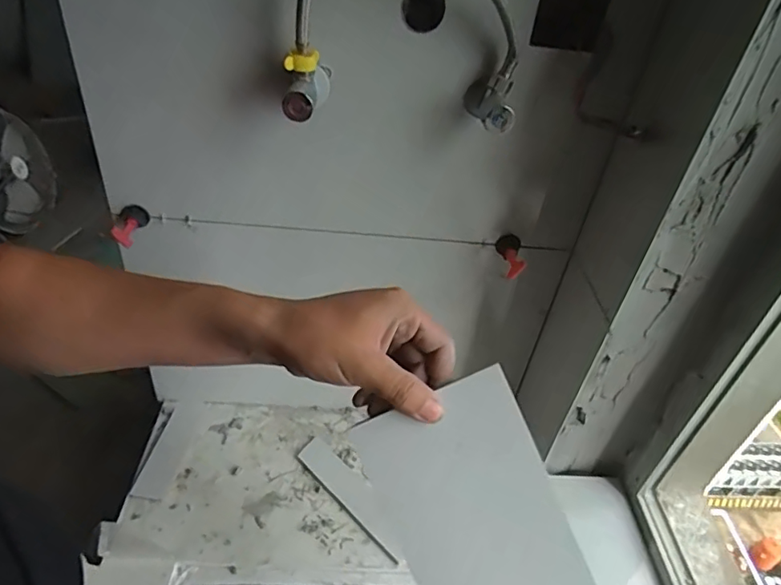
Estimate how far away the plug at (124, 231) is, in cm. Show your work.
Edge pixels: (128, 218), (128, 248)
Real size ≈ 3.6 cm
Size in the image = 248 - 218 = 30 px
Focal length ≈ 540 px
Depth = focal length * real size / size in the image = 540 * 3.6 / 30 = 64.8 cm
